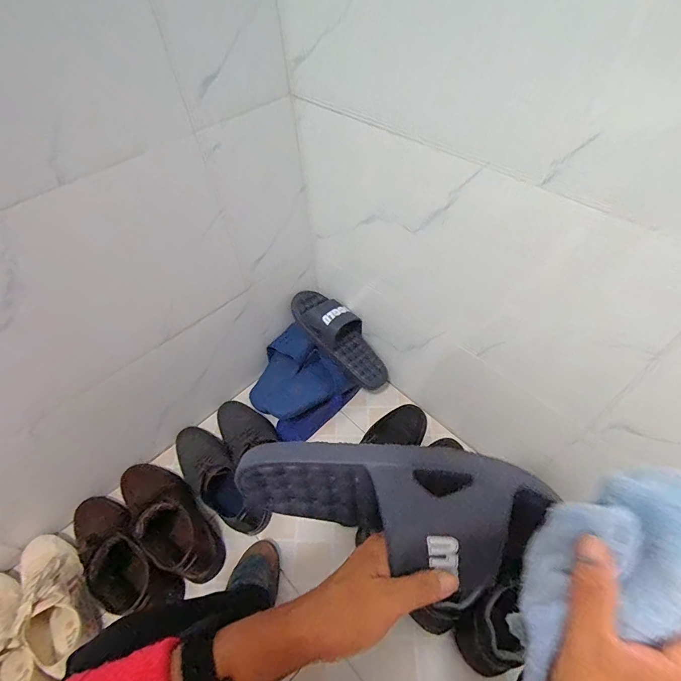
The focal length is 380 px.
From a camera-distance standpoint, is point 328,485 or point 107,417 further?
point 107,417

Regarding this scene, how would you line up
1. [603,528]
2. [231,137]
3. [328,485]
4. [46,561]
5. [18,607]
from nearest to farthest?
[603,528] → [328,485] → [231,137] → [18,607] → [46,561]

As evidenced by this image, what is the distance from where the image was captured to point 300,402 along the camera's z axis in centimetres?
84.0

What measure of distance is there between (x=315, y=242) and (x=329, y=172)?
0.145 m

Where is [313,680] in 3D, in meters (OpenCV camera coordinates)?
(-0.044, 0.555, 0.628)

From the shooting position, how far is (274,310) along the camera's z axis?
0.863 m

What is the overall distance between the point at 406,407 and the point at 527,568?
2.016 ft

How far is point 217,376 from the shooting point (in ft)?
2.821

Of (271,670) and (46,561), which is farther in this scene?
(46,561)

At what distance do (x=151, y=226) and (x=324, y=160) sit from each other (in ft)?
1.074

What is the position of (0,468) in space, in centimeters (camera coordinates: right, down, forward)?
(-57.2, 21.5, 64.7)

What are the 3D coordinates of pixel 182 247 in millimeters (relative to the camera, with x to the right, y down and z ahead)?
(-264, -155, 642)

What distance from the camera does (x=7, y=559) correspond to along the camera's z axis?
76.1 cm

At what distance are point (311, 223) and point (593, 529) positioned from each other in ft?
2.273

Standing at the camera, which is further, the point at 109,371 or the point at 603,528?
the point at 109,371

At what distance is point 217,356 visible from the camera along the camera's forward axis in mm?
828

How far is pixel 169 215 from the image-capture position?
1.943ft

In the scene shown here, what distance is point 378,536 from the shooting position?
0.280 meters

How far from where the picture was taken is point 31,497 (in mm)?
722

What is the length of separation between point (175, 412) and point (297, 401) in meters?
0.268

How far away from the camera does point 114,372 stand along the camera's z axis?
685mm

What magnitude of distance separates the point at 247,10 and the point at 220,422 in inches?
31.12

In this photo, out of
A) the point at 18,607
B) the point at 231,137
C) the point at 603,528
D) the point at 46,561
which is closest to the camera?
the point at 603,528
